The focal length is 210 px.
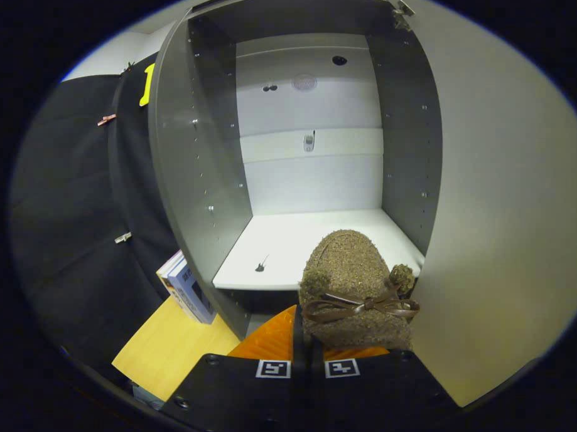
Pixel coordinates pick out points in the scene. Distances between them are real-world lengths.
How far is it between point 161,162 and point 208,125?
0.151m

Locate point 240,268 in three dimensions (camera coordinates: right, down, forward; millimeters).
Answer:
(-79, 96, 318)

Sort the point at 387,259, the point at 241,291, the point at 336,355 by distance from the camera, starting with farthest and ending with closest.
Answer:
the point at 241,291
the point at 387,259
the point at 336,355

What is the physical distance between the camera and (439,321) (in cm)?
18.1

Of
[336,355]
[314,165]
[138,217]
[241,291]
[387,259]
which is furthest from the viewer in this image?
[138,217]

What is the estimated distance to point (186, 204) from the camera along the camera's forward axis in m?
0.252

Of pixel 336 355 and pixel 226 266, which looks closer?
pixel 336 355

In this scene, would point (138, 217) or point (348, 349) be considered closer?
point (348, 349)

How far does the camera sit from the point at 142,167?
66.1 cm

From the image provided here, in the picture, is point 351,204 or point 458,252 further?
point 351,204

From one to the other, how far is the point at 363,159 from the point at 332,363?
0.473m

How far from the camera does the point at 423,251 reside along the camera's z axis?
275 mm

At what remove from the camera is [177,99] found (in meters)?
0.205

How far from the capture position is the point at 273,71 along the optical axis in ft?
1.229

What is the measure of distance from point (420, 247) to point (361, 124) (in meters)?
0.333

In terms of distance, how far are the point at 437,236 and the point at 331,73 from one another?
45.4 cm

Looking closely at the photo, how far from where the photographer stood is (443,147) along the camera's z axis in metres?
0.179

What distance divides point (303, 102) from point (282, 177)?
21.6 cm

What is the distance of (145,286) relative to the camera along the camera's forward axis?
0.821 metres

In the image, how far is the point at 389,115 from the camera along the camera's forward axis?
343 millimetres

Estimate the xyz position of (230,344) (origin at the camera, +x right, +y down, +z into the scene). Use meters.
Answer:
(-0.175, 0.405, 0.449)

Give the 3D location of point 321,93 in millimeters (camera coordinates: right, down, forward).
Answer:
(67, -326, 389)

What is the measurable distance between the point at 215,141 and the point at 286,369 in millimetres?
377
